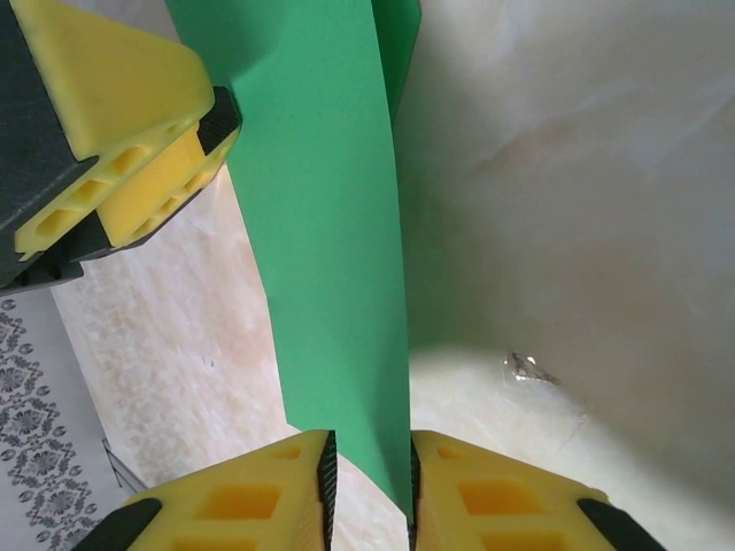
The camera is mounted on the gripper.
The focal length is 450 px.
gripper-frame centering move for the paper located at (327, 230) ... 1.1cm to the left and 3.0cm up
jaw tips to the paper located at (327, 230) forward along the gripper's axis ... 5.0cm
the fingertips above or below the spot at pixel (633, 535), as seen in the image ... above
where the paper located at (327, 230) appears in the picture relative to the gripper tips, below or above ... above
